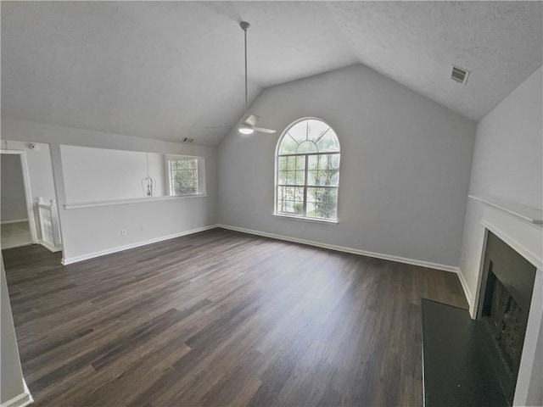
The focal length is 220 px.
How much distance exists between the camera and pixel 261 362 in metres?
1.90

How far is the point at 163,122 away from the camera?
472 centimetres

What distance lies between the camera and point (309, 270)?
371 cm

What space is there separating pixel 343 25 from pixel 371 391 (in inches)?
145

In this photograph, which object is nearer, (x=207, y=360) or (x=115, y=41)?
(x=207, y=360)

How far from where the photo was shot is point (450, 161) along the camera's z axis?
358 cm

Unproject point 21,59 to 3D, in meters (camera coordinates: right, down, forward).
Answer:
(-3.01, -1.74, 2.71)

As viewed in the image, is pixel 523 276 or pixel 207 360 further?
pixel 207 360

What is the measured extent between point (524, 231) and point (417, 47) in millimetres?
1887

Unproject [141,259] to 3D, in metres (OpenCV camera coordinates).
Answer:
(-2.43, 1.04, 4.20)

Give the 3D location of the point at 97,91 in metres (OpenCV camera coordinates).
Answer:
(-2.70, -1.75, 3.49)

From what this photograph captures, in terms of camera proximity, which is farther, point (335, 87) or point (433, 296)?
point (335, 87)

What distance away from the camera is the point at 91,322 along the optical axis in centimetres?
240

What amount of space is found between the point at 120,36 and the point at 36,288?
3561mm

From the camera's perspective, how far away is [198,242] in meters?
5.24

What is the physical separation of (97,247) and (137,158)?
4.14 m

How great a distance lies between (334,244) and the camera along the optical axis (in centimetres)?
477

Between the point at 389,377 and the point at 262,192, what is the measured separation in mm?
4437

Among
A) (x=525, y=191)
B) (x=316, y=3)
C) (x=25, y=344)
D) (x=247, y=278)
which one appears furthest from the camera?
(x=247, y=278)

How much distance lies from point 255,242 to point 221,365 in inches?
136

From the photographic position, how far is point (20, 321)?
2402mm

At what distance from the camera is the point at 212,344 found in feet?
6.89

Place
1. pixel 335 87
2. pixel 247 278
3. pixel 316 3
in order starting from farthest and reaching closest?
1. pixel 335 87
2. pixel 247 278
3. pixel 316 3
